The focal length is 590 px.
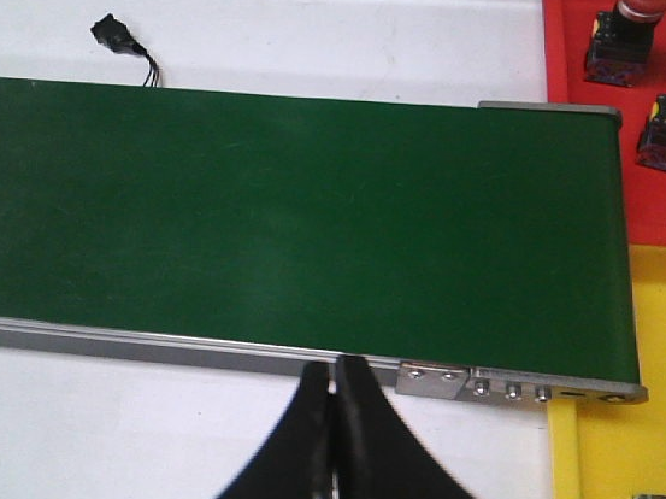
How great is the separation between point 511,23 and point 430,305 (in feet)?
0.883

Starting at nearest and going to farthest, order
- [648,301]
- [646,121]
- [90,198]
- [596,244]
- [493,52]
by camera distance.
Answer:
[596,244] < [90,198] < [648,301] < [646,121] < [493,52]

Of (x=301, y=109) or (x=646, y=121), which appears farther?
(x=646, y=121)

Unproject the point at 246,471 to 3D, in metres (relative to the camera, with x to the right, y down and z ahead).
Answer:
(-0.011, 0.028, 0.076)

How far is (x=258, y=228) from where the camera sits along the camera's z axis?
317 millimetres

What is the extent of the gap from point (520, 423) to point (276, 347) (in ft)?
0.487

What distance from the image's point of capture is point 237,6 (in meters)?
0.473

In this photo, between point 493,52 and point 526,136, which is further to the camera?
point 493,52

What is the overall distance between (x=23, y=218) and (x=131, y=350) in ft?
0.305

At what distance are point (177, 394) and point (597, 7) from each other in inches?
16.13

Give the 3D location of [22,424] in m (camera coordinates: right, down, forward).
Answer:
(-0.181, 0.102, 0.350)

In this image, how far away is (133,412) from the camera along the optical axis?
349 millimetres

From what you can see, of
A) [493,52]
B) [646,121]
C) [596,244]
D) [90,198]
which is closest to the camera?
[596,244]

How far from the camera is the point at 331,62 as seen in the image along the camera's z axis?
44.6 centimetres

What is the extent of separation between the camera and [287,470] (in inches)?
2.99

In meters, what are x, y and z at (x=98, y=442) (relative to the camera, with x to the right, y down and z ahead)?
(-0.134, 0.111, 0.343)

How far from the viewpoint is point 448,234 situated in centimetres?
31.0

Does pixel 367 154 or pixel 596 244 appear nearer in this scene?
pixel 596 244

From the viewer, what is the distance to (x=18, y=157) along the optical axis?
0.342 meters

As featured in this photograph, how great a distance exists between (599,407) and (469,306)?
4.27 inches

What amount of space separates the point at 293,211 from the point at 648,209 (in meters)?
0.231

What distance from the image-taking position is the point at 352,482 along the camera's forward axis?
0.080 meters

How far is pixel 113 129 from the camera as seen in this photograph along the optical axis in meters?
0.345
